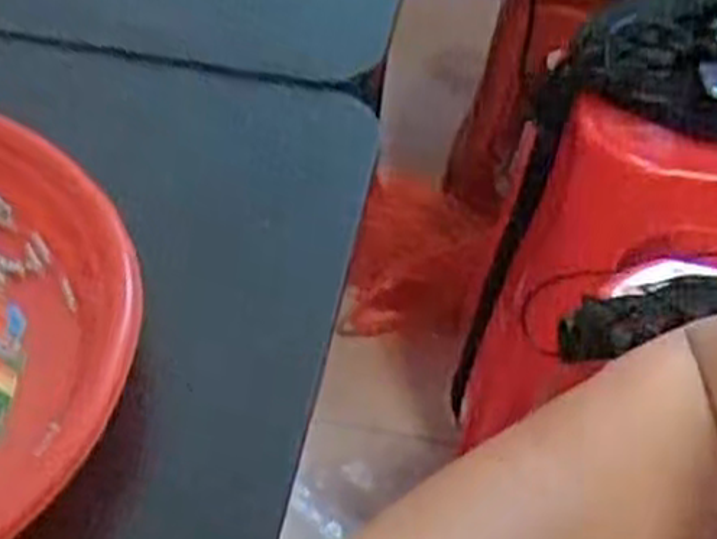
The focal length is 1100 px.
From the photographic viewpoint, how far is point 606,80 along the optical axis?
0.96m

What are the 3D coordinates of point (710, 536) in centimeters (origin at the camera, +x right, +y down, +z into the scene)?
(9.5, 7.2, 30.4)

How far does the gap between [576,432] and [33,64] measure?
30.2cm

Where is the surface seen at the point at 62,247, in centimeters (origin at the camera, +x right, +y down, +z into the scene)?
(-10.2, -0.7, 37.6)

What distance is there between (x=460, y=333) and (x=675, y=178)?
528 mm

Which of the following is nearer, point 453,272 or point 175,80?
point 175,80

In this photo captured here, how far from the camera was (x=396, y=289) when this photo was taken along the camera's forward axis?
1.36 meters

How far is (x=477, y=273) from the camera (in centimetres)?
134.6

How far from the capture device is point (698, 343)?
34.9 centimetres

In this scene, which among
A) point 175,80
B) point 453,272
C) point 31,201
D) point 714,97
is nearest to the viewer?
point 31,201

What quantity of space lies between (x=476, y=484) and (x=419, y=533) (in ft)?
0.08

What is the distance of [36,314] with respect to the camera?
0.36 metres

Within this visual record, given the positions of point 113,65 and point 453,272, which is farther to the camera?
point 453,272

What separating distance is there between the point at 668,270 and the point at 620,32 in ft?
0.81

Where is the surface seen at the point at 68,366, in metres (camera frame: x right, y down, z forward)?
(-0.091, 0.030, 0.344)

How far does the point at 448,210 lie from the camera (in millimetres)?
1273

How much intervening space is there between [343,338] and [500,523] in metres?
1.11

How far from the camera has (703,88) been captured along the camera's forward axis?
968mm

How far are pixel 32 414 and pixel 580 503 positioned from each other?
0.16 metres

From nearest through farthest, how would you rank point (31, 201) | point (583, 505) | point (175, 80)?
point (583, 505)
point (31, 201)
point (175, 80)

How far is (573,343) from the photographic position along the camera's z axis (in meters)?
0.79

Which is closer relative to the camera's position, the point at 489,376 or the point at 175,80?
the point at 175,80

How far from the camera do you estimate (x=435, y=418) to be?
4.996 ft
